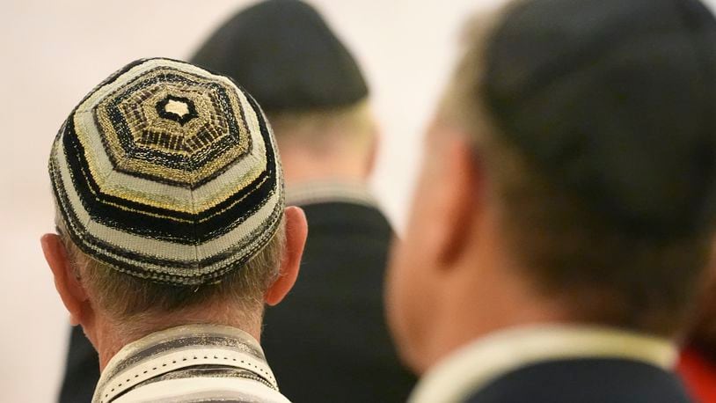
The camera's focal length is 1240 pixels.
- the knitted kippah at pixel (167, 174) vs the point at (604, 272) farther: knitted kippah at pixel (167, 174)
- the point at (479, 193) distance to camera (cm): 61.4
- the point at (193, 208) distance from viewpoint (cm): 88.1
